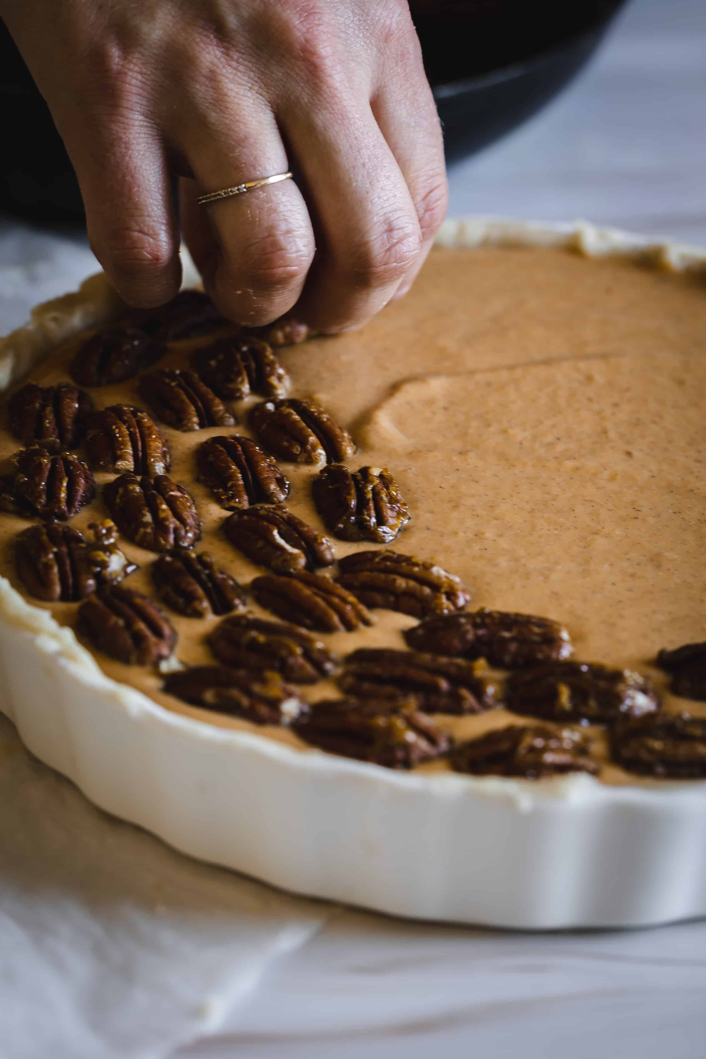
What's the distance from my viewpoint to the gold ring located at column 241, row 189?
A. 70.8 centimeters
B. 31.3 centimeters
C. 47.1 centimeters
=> B. 31.3 centimeters
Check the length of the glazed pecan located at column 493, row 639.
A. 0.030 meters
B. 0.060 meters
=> A. 0.030 meters
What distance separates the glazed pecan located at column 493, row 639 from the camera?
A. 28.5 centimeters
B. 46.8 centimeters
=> A. 28.5 centimeters
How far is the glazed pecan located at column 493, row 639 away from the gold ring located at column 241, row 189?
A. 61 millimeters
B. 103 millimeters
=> B. 103 millimeters
